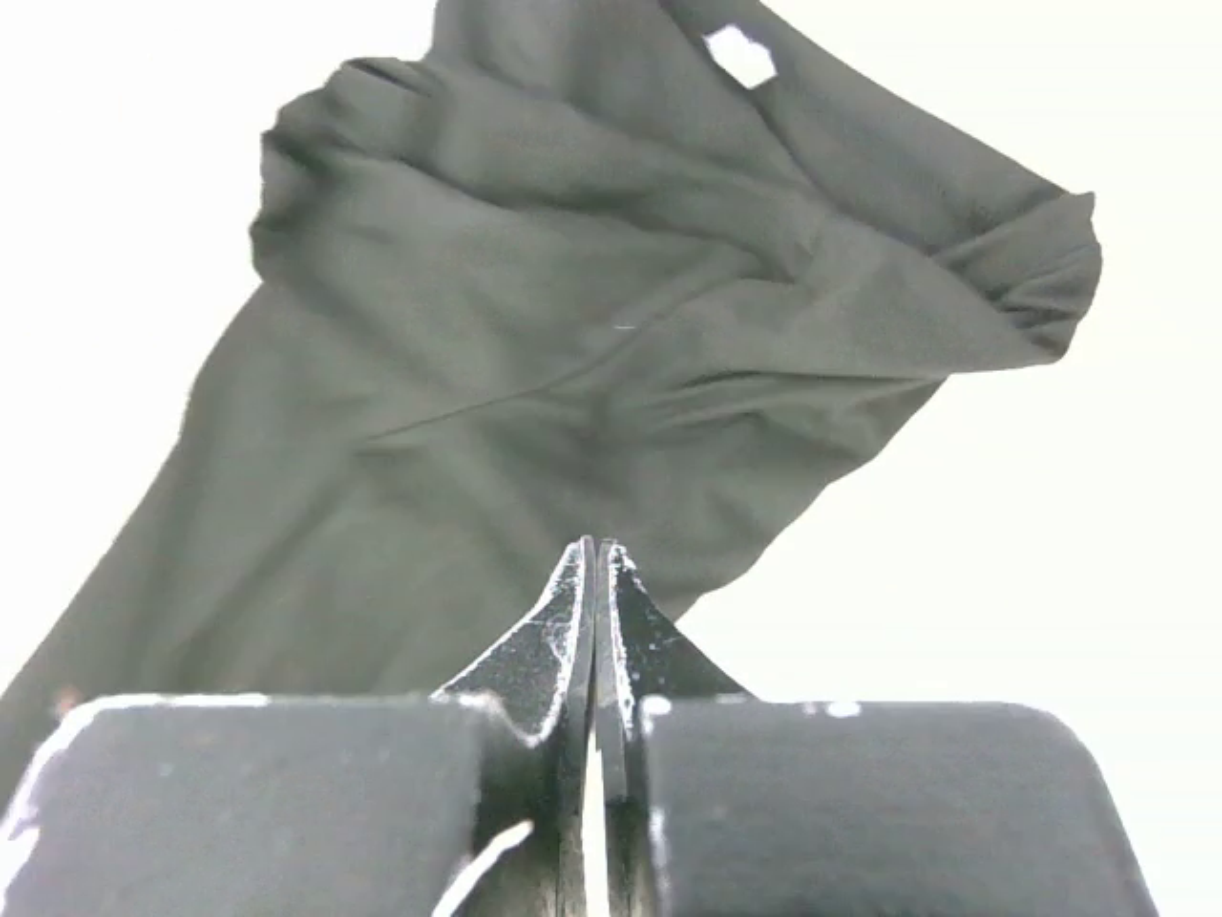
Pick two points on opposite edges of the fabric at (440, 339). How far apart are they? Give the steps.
Real span ≈ 19.6 cm
Opposite edges: (283, 109), (575, 537)
Span in pixels = sqrt((575 - 283)^2 + (537 - 109)^2) = 518 px
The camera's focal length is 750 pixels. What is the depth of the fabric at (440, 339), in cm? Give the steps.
Depth = focal length * real span / span in pixels = 750 * 19.6 / 518 = 28.4 cm
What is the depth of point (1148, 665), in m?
0.235
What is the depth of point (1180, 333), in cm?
23.5
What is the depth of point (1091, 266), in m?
0.239
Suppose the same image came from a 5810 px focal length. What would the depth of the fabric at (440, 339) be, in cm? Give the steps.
Depth = focal length * real span / span in pixels = 5810 * 19.6 / 518 = 219.8 cm
